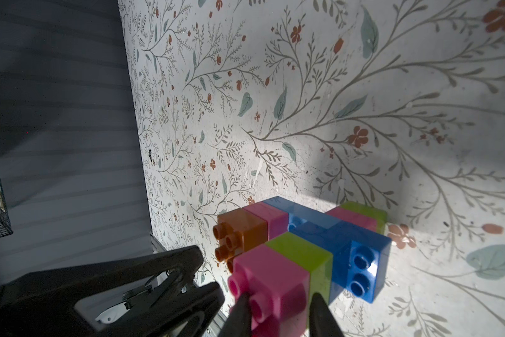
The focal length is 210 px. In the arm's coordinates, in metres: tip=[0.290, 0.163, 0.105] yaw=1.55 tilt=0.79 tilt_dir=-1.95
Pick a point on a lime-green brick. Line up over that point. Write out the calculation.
Lime-green brick: at (301, 252)
Spot straight below the gripper: (285, 304)
Offset right in the image ≈ -0.004 m
Offset up in the image ≈ 0.016 m
Image right, in the arm's axes = (cos(yaw), sin(yaw)) = (cos(1.55), sin(1.55)) = (0.021, 1.000)
Image up, in the arm's axes = (-sin(yaw), cos(yaw)) = (-1.000, 0.021)
Move = offset right × image right + offset up × image up = -0.004 × (0.021, 1.000) + 0.016 × (-1.000, 0.021) = (-0.016, -0.004) m
Target = tip + move = (0.290, 0.163) + (-0.016, -0.004) = (0.274, 0.159) m
Length of the move = √((-0.016)² + (-0.004)²) = 0.016 m
Lined up before the move (within 0.02 m)? 0.016 < 0.02, so yes
